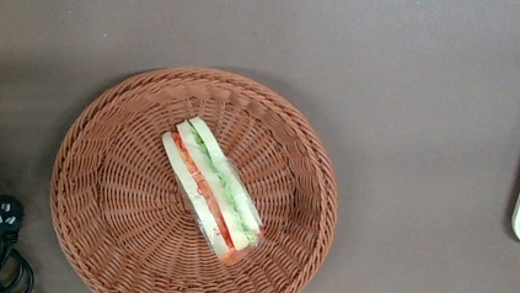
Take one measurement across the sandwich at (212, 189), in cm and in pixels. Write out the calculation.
Actual size ~ 5.0 cm
Opposite edges: (189, 201), (238, 177)
Size in pixels = sqrt((238 - 189)**2 + (201 - 177)**2) = 55 px
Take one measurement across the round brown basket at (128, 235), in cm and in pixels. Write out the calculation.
Actual size ~ 29.0 cm
Opposite edges: (51, 200), (336, 200)
Size in pixels = 336 - 51 = 285 px
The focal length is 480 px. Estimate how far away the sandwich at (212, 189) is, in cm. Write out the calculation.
Depth = focal length * actual size / size in pixels = 480 * 5.0 / 55 = 43.6 cm
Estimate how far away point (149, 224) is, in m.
0.54
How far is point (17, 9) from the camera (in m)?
0.49
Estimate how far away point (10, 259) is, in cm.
57.6
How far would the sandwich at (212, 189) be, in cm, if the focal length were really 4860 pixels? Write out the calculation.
Depth = focal length * actual size / size in pixels = 4860 * 5.0 / 55 = 441.8 cm
